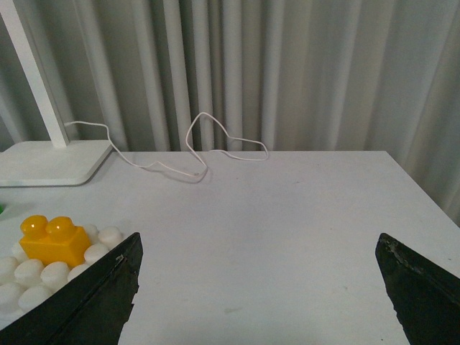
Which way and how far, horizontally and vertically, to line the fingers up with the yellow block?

Left: 7.5 in, down: 5.3 in.

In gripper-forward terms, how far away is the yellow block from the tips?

5.7 in.

